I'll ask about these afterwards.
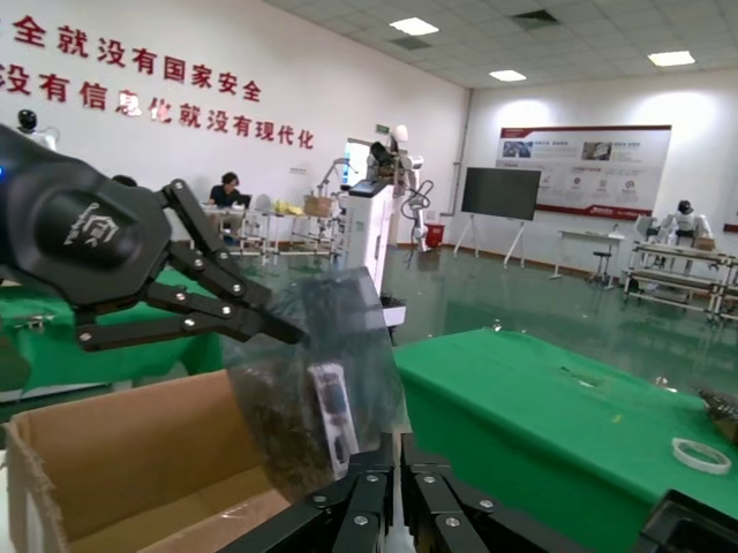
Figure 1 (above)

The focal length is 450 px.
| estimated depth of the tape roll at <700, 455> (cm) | 85.6 |
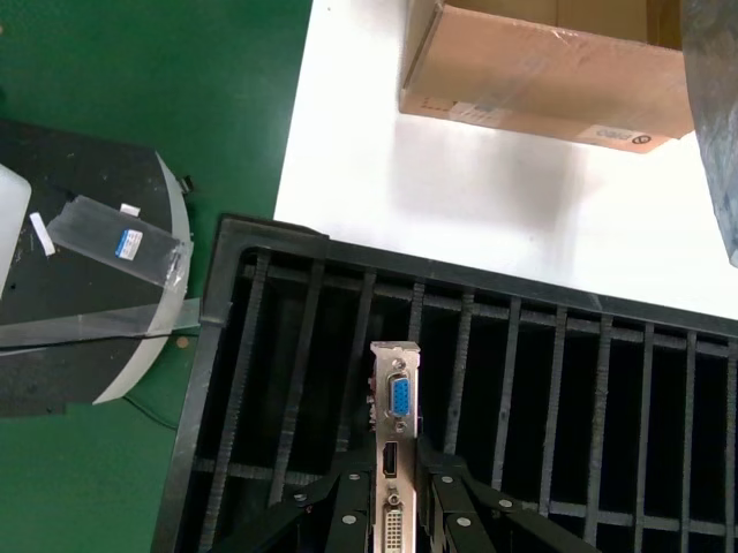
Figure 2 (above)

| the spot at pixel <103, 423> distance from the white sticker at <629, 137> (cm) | 116.1 |
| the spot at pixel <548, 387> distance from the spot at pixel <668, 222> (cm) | 31.2 |
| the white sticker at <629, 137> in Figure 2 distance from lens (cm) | 50.0 |
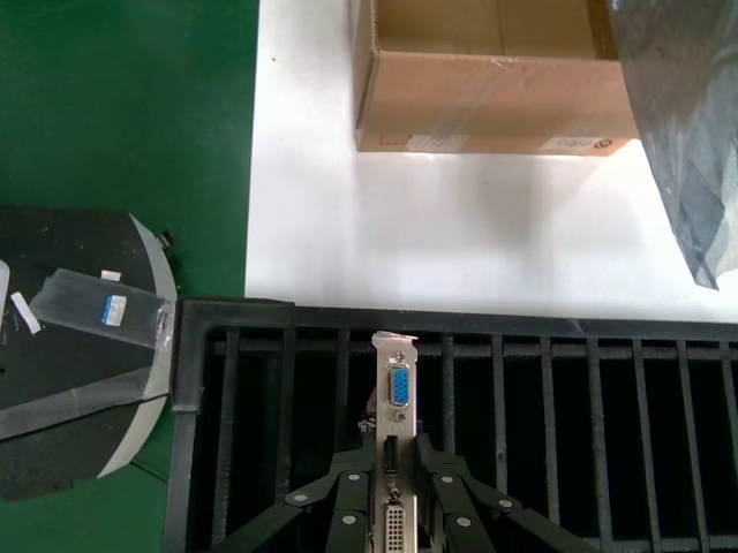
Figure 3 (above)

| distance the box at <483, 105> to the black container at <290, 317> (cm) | 26.2 |
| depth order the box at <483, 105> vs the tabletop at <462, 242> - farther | tabletop |
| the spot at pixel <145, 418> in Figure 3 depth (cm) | 87.8 |
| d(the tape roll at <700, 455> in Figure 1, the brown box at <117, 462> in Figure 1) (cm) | 99.1 |
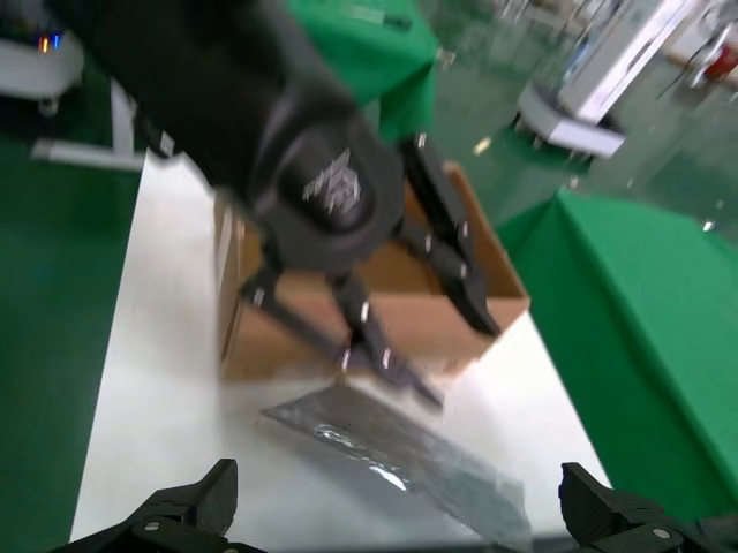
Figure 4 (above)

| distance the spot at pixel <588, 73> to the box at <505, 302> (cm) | 295.6 |
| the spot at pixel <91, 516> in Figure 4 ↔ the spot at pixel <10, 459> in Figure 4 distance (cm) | 79.7 |
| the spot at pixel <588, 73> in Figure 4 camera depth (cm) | 281.8 |
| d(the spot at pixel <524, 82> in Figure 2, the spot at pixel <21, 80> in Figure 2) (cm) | 126.4 |
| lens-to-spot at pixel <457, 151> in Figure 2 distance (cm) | 50.1 |
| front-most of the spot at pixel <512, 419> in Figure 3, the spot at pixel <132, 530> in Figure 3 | spot at pixel <512, 419> in Figure 3 |
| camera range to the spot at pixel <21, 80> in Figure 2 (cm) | 110.9 |
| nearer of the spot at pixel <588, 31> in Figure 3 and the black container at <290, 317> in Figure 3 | black container at <290, 317> in Figure 3 |
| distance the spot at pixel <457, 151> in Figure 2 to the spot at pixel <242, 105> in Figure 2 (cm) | 87.5 |
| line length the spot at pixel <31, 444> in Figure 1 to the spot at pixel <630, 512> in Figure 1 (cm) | 87.2 |
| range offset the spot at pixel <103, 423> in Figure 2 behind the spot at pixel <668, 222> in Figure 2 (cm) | 50.5 |
